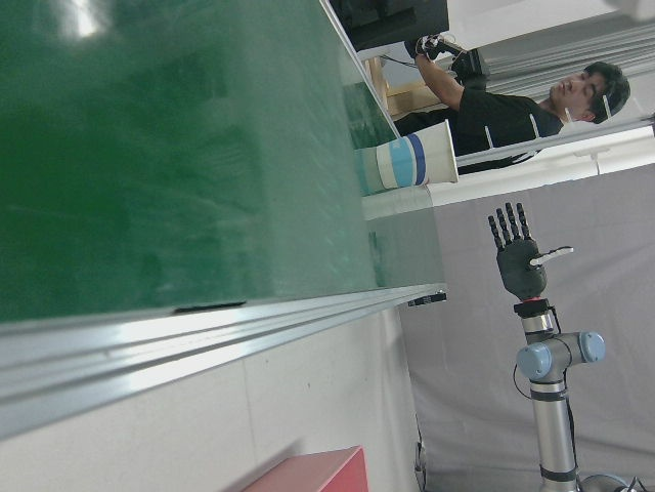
the spot at [241, 55] distance from viewpoint: 21.6cm
estimated depth of the spot at [149, 419]: 40.9cm
estimated depth of the spot at [374, 276]: 42.4cm
